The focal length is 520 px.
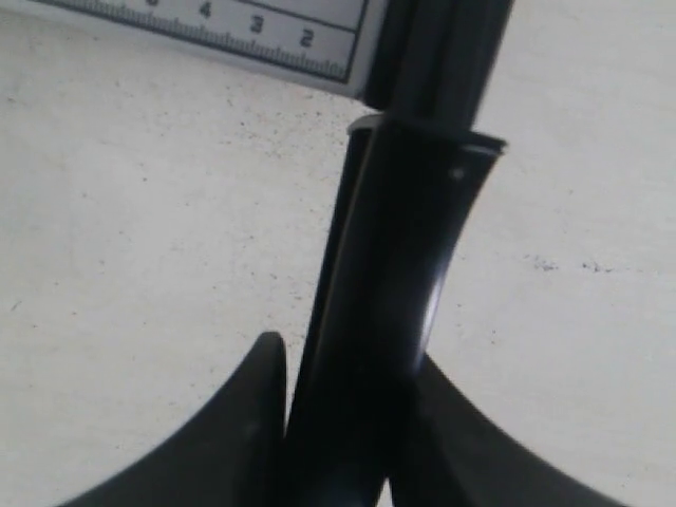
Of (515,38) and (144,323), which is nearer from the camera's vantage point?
(515,38)

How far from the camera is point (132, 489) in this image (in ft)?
0.202

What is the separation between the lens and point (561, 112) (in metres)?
0.147

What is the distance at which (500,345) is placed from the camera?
0.548 feet

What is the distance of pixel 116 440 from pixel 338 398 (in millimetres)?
121

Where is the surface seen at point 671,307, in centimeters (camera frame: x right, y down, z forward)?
(10.5, 2.4, 16.5)

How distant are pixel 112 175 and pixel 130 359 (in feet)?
0.192

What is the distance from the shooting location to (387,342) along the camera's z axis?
0.273 ft

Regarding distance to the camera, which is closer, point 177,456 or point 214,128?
point 177,456

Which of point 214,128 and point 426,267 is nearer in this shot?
point 426,267

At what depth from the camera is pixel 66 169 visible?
14.7 centimetres

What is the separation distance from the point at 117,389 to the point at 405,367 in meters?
0.119

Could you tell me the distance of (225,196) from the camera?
0.151m

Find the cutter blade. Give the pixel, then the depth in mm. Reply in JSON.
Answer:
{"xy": [407, 244], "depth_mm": 79}

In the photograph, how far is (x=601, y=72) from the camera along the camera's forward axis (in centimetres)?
14.4

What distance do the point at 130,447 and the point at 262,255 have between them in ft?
0.266

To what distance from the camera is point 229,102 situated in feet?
0.471

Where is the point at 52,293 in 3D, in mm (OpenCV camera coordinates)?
(-85, 19, 158)
